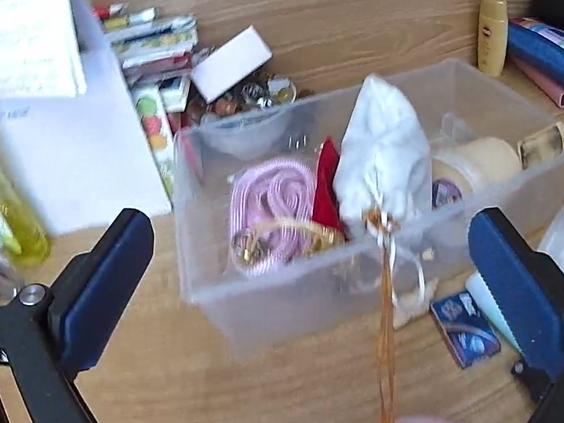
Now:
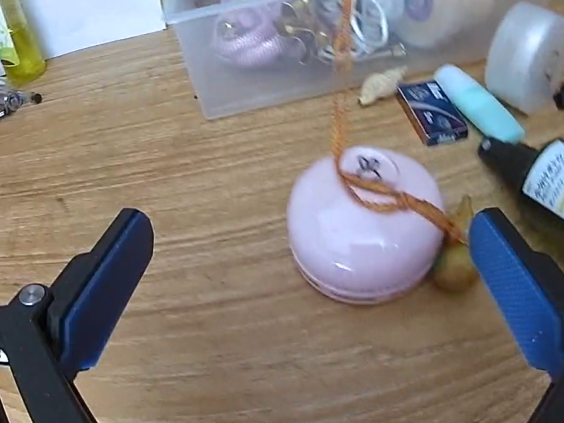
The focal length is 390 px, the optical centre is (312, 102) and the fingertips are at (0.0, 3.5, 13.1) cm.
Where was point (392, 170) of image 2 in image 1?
out of view
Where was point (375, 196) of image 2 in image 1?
out of view
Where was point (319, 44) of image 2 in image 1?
[349, 279]
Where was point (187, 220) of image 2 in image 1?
out of view
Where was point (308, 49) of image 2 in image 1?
[338, 285]
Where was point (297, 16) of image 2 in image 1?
[327, 261]
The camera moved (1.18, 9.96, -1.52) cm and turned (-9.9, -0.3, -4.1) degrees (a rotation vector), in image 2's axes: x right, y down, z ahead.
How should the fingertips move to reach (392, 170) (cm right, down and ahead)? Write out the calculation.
Same point in image 1: out of view, so can't triangulate
Estimated depth ≈ 14.1 cm
Right of the camera = (x − centre x) × depth ÷ focal length = (392 − 312) × 14.1 ÷ 390 = 2.9 cm
Down from the camera = (y − centre y) × depth ÷ focal length = (170 − 102) × 14.1 ÷ 390 = 2.5 cm
From the fingertips = (right, down, depth) − fingertips = (2.9, 2.5, 14.1) − (0.0, 3.5, 13.1) = (2.9, -1.0, 1.0) cm
Is that point where the fingertips would close? maybe
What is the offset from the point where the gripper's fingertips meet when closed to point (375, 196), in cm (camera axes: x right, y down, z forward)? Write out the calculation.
Same point in image 1: out of view, so can't triangulate
Estimated depth ≈ 13.1 cm
Right of the camera ≈ 2.2 cm
Down from the camera ≈ 3.3 cm
From the fingertips = (right, down, depth) − fingertips = (2.2, 3.3, 13.1) − (0.0, 3.5, 13.1) = (2.2, -0.2, 0.0) cm
Is that point where the fingertips would close? maybe
